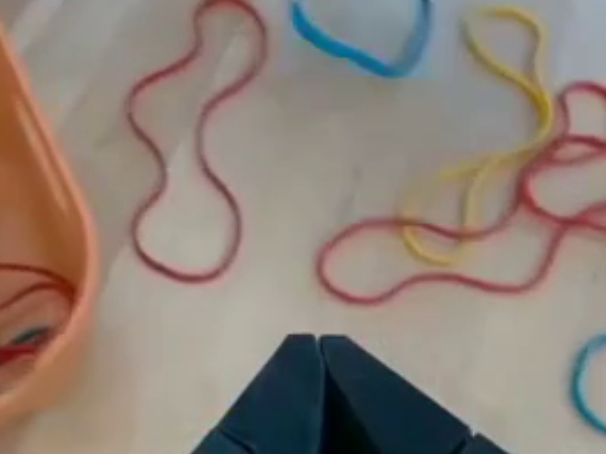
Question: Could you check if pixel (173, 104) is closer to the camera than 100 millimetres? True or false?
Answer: false

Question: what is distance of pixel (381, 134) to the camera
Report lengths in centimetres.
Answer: 32.4 centimetres

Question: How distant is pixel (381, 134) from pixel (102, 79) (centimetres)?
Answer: 12.3 centimetres

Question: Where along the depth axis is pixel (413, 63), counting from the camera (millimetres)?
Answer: 343 millimetres

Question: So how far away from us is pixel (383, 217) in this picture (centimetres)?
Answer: 30.6 centimetres

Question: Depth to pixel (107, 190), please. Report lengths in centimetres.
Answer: 29.6 centimetres

